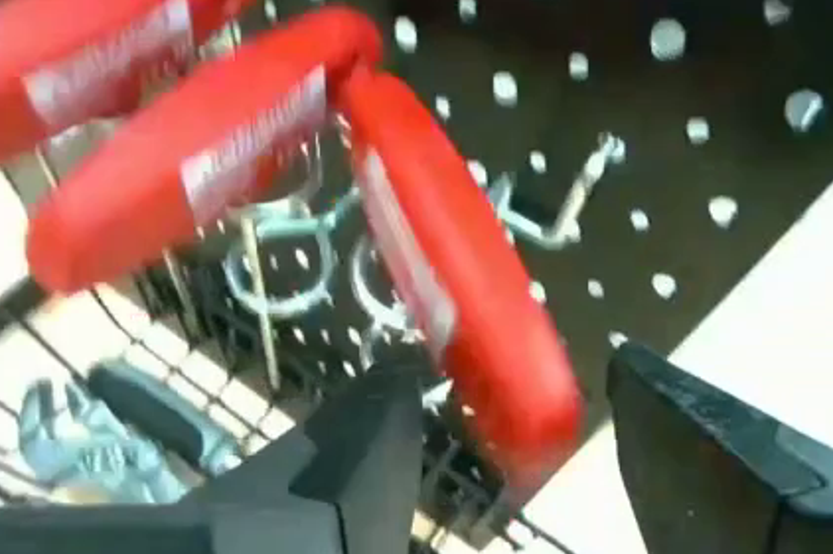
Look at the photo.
Is 'go right' good advice for getting the gripper to the red handle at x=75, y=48, judging by the camera view?

No.

If I tell someone standing where the camera is to look left of the red key at x=453, y=261 to find the red handle, is that correct advice?

Yes.

If the image is revealed gradually from the bottom up, which of the red key at x=453, y=261 or the red handle appears last?

The red handle.

